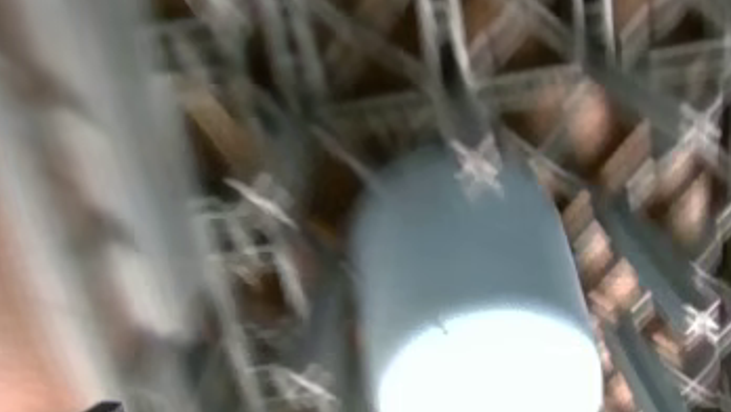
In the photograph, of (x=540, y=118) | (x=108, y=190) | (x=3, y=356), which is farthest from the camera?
(x=3, y=356)

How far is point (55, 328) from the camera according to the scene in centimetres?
17.0

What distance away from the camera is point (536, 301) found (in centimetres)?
16.1

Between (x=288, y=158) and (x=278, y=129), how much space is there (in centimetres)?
2.0

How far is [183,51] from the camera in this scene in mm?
226

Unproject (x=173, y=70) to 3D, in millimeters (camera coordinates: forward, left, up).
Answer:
(230, 64, 45)

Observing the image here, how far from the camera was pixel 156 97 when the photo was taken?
228 mm

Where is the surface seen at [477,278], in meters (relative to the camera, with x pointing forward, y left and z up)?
(0.167, -0.028, -0.018)

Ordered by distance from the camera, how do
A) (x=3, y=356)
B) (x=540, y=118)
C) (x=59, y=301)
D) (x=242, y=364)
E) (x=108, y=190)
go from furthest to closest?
(x=3, y=356), (x=242, y=364), (x=540, y=118), (x=108, y=190), (x=59, y=301)

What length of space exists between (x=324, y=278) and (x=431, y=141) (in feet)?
0.199

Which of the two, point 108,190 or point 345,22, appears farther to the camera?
point 345,22

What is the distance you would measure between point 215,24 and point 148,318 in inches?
3.76

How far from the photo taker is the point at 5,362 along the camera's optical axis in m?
0.298

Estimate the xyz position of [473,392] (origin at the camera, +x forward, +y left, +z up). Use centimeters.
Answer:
(16.8, -2.7, -4.6)

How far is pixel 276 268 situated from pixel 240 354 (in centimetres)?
3.9

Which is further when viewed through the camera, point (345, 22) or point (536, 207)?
point (345, 22)

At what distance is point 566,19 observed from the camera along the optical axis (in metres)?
0.222

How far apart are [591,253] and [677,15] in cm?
9.1

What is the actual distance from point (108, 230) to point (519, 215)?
11.4 centimetres

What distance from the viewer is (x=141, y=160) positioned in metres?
0.214

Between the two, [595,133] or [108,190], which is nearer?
[108,190]

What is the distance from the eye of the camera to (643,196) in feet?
0.829

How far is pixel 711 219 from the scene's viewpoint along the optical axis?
0.254 metres
